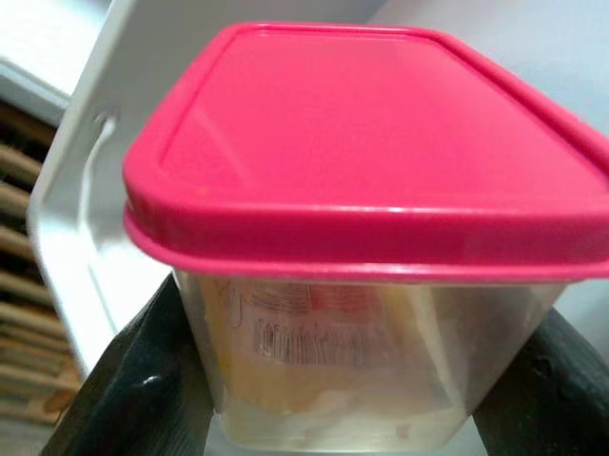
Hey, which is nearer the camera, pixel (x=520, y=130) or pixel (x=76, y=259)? pixel (x=520, y=130)
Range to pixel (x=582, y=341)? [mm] 61 mm
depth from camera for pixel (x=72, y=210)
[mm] 180 mm
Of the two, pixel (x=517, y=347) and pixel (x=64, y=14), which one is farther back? pixel (x=64, y=14)
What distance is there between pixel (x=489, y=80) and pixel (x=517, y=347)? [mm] 51 mm
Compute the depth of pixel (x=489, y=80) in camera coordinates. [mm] 76 mm
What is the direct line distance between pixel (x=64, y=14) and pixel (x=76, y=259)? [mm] 235 mm
